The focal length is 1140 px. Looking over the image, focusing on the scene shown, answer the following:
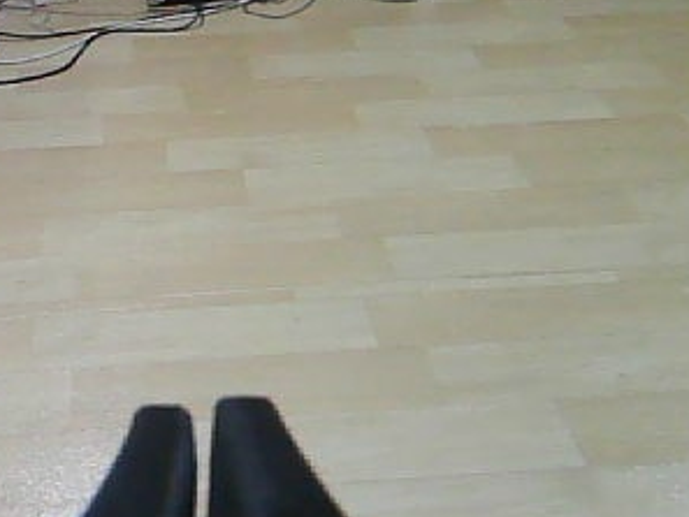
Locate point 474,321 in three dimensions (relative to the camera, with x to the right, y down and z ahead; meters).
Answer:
(0.181, 0.088, 1.660)

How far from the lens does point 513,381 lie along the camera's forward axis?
61.09 inches

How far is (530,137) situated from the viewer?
7.016 feet

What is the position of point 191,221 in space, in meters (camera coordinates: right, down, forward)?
(-0.248, -0.059, 1.856)

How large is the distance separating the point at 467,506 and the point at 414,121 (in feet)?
3.24

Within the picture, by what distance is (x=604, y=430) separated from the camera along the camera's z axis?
4.852ft

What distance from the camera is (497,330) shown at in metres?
1.64

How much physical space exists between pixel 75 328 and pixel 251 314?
253 millimetres

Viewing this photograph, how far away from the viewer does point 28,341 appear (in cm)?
157.4

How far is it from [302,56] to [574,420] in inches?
46.96

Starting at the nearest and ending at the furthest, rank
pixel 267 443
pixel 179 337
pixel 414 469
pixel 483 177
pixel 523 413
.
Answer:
pixel 267 443 → pixel 414 469 → pixel 523 413 → pixel 179 337 → pixel 483 177

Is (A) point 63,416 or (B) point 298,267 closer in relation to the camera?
(A) point 63,416

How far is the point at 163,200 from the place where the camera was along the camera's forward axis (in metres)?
1.91

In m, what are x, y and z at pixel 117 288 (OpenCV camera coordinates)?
(-0.337, 0.047, 1.687)

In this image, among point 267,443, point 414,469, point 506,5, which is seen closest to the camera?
point 267,443

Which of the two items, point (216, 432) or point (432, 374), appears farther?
point (432, 374)

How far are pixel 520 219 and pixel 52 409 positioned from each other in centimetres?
83.1

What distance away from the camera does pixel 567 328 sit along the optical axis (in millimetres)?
1652

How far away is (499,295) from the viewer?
1.71m

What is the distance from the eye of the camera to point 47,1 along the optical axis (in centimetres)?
267.3

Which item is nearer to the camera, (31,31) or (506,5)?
(31,31)

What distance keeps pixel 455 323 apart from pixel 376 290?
5.14 inches

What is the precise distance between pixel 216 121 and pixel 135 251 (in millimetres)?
470
